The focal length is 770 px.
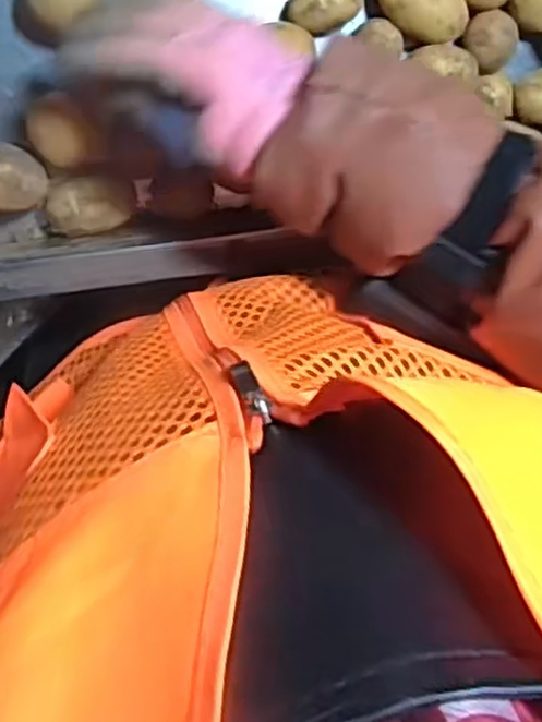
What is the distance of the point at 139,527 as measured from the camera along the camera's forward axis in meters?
0.241

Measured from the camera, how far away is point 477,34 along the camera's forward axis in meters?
0.494

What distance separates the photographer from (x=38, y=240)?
522mm

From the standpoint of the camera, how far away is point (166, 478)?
255 millimetres

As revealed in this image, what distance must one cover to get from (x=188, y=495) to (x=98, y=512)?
1.23 inches

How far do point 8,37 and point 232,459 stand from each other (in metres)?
0.360

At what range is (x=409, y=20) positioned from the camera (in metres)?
0.476

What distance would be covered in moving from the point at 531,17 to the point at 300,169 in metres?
0.244

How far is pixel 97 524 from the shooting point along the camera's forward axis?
0.249 metres

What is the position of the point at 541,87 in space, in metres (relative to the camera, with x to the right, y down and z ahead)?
(0.176, -0.180, 0.509)

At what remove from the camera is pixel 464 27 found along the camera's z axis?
19.28 inches

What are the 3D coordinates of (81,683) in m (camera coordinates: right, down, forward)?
(-0.048, 0.075, 0.208)

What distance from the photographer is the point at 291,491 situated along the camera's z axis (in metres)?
0.234

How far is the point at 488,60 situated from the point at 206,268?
9.00 inches

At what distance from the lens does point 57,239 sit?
508 mm

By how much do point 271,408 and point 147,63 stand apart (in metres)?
0.191

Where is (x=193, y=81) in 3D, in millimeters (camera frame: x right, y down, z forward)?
(-37, -135, 357)
